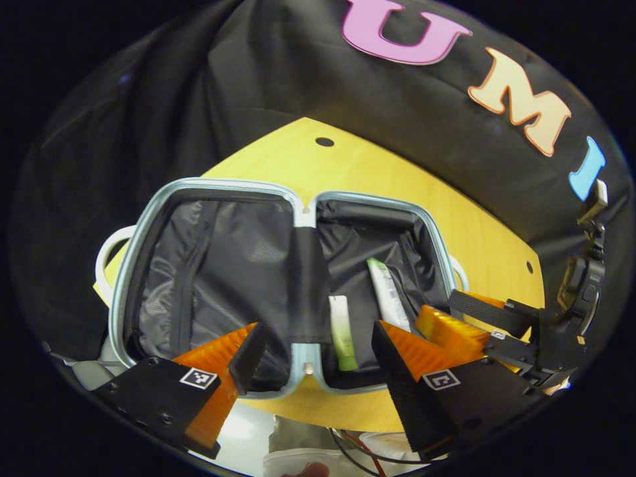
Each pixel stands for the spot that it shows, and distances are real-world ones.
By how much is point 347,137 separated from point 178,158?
2.012ft

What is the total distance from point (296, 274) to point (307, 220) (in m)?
0.083

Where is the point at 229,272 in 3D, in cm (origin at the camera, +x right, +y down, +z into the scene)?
(-10.7, 4.6, 23.7)

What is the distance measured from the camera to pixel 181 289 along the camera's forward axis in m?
0.206

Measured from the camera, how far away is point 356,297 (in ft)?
0.969

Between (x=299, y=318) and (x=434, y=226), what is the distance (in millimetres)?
286

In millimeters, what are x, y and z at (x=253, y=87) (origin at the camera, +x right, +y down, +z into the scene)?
(-221, -586, 521)

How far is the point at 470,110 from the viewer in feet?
1.119

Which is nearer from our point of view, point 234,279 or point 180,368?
point 180,368

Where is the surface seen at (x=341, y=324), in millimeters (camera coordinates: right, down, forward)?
(29, 121, 243)

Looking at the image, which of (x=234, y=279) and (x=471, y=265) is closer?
(x=234, y=279)

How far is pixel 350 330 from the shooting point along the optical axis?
0.242m

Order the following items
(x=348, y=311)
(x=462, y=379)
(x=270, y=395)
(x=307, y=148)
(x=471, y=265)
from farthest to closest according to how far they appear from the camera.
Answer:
(x=307, y=148), (x=471, y=265), (x=348, y=311), (x=270, y=395), (x=462, y=379)

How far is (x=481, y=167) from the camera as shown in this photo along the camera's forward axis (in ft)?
1.507

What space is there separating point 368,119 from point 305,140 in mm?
206

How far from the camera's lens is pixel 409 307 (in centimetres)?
30.5

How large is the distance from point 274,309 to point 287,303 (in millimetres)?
17

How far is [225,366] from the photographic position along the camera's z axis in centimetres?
7.7

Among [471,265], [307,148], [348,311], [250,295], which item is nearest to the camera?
[250,295]

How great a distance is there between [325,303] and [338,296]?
4.9cm

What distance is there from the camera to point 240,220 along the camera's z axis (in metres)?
0.281

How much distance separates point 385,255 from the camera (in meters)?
0.345

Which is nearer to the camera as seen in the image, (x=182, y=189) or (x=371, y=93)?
(x=182, y=189)
